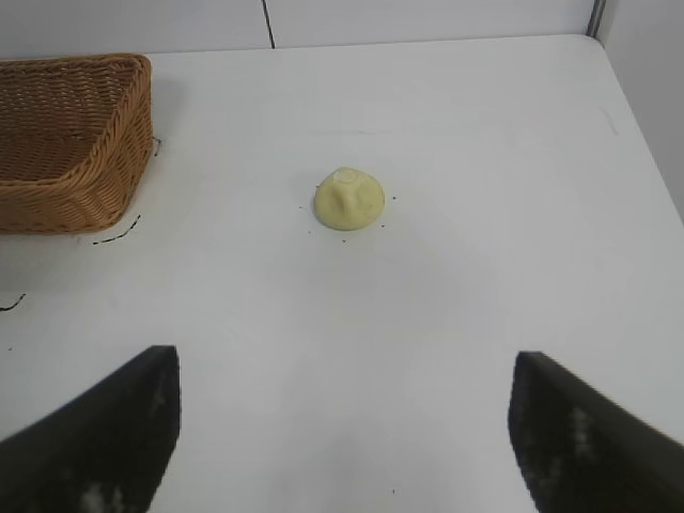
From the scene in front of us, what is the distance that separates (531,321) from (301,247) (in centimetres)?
19.6

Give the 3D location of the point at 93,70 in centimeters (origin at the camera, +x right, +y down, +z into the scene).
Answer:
(-24.8, -17.2, 54.5)

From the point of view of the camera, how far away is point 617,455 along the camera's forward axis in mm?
81

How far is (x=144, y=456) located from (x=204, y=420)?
11.19 inches

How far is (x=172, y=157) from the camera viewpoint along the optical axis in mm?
575

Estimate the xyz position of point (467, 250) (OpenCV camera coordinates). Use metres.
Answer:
(0.103, 0.005, 0.463)

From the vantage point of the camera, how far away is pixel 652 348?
1.276 ft

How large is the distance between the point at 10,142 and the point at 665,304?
0.648 meters

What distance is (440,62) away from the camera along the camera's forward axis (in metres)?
0.684

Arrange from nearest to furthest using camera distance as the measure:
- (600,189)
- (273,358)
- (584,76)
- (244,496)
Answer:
(244,496)
(273,358)
(600,189)
(584,76)

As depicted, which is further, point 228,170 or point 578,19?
point 578,19

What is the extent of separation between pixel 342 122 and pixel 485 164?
0.541 ft

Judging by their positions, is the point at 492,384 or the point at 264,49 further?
the point at 264,49

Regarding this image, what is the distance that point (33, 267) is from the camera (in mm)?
476

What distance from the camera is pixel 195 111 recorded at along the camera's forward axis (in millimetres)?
636

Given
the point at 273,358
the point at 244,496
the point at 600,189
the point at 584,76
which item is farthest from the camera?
the point at 584,76

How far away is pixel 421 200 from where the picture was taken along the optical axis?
0.509 meters

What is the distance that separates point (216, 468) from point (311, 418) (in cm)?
6.6

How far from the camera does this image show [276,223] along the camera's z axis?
19.60 inches

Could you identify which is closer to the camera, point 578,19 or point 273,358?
point 273,358

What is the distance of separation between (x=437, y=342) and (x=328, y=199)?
0.159 metres

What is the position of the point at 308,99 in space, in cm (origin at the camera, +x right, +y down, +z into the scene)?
(-4.3, -16.9, 64.0)

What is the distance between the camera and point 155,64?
2.362 ft
